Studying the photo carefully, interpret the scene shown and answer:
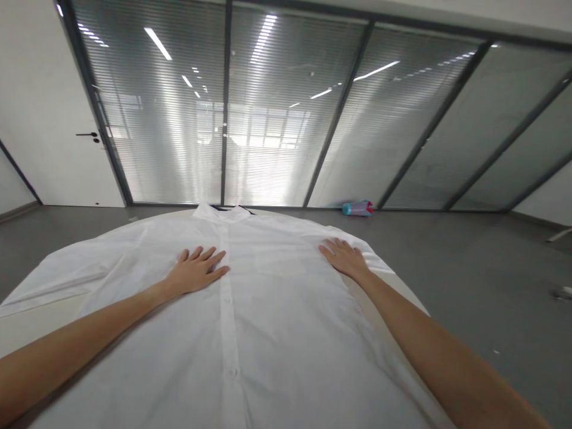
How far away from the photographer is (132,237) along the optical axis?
1.385 ft

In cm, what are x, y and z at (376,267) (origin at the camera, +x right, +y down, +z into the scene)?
(22.0, 17.6, 54.0)

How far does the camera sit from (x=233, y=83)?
309.4 centimetres

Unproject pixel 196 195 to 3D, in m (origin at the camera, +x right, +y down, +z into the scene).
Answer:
(-2.540, -0.736, 4.977)

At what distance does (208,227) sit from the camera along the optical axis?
1.733 ft

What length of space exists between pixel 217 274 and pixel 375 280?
33.4 cm

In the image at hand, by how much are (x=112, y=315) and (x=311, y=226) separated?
21.65 inches

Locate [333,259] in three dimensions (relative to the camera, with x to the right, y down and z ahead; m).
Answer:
(0.112, 0.147, 0.508)

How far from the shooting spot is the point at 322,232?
63.3cm

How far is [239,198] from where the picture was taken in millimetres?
3345

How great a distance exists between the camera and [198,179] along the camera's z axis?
16.611ft

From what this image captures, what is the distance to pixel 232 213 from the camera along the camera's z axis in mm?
619

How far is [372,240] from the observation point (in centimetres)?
261.2

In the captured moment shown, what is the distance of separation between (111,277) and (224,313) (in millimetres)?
258

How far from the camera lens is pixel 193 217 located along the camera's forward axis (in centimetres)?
54.7

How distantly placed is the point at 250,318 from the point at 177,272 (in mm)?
179
